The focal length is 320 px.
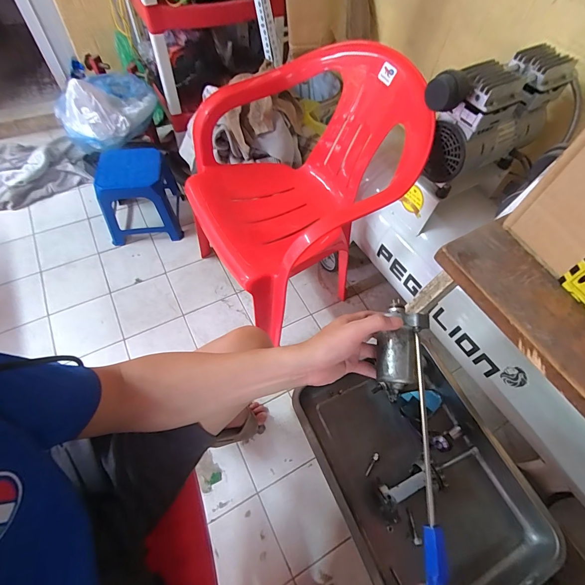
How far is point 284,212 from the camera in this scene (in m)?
0.922

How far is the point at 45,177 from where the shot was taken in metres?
1.257

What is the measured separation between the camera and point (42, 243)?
3.822ft

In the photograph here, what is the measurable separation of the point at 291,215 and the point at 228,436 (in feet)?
1.995

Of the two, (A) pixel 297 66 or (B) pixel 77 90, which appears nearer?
(A) pixel 297 66

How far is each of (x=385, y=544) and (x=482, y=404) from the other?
2.293ft

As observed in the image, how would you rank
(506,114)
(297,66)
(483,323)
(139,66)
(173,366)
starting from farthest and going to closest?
(139,66), (297,66), (483,323), (506,114), (173,366)

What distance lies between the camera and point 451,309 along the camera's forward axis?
2.654 feet

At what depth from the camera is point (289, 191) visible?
0.950 meters

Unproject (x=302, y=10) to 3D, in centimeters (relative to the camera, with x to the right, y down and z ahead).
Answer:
(2.7, -73.8, 84.6)

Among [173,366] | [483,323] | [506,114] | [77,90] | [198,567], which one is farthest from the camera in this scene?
[77,90]

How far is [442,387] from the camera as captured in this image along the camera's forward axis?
2.029ft

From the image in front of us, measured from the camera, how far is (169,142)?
58.06 inches

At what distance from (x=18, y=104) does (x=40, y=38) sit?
0.283 m

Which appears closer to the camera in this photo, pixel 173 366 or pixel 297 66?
pixel 173 366

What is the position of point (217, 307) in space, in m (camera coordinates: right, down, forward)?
(-0.261, 0.053, 1.128)

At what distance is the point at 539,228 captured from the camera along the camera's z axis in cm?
30.5

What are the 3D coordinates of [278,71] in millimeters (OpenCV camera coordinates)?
(-37, -570, 834)

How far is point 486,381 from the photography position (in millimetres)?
773

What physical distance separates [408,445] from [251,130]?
930 millimetres

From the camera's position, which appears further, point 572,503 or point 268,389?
point 572,503

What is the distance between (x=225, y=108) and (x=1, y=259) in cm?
94.6

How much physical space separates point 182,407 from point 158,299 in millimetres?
800
